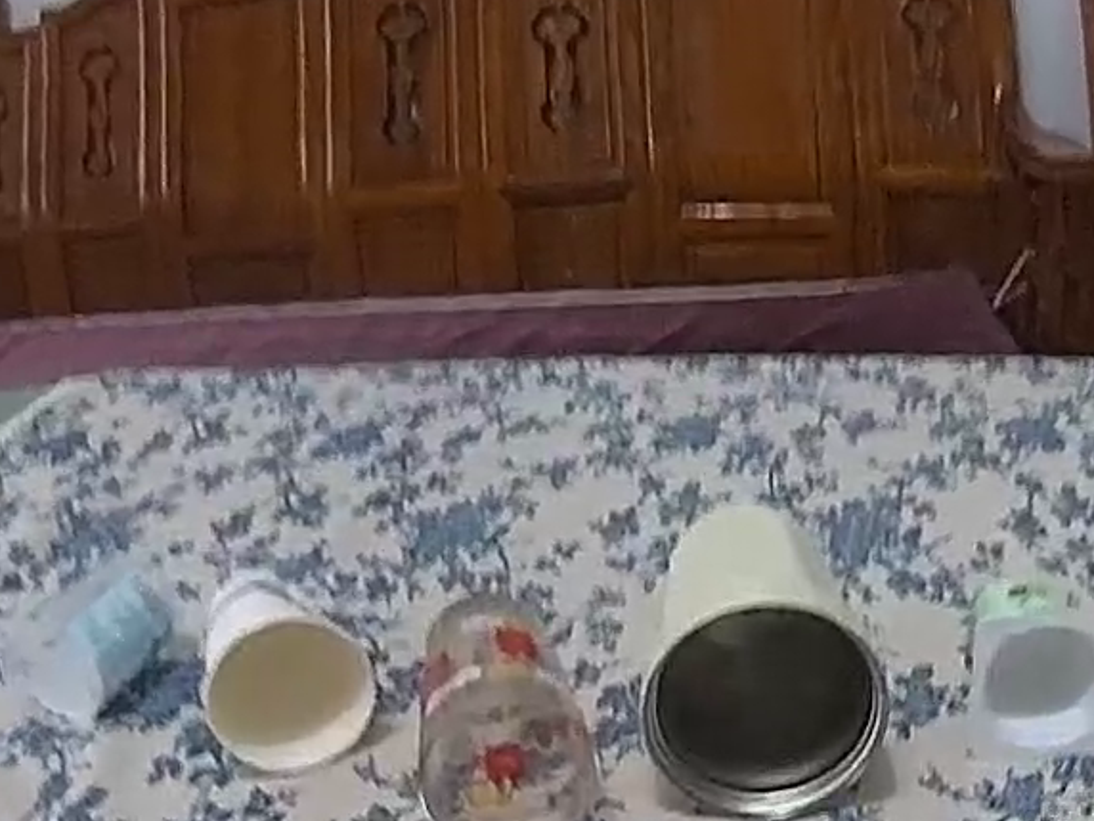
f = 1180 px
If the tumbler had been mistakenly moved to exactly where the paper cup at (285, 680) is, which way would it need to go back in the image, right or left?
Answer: right
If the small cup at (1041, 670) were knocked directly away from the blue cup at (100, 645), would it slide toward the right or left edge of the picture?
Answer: right
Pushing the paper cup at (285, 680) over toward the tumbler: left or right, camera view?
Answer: right
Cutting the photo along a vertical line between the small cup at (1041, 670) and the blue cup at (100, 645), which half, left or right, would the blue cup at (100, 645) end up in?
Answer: left
